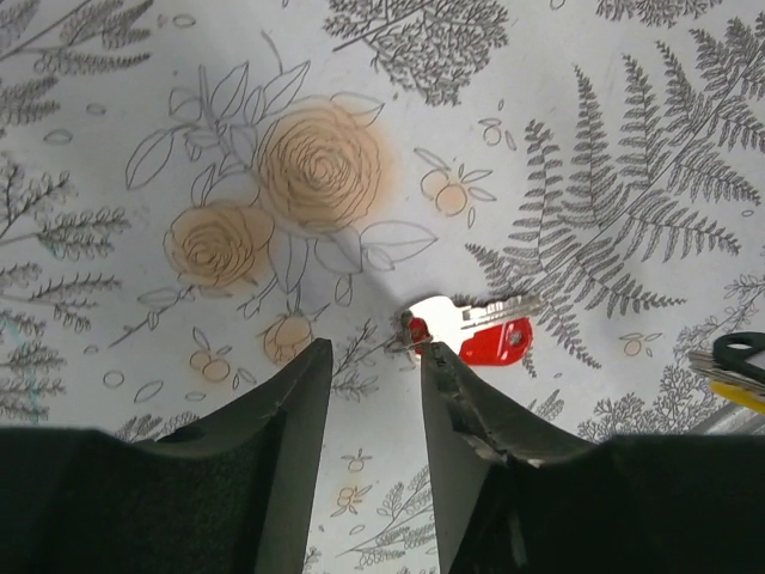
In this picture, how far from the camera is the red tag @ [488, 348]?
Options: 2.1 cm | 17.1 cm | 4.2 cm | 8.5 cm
17.1 cm

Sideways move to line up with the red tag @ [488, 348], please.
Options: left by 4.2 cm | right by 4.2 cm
right by 4.2 cm

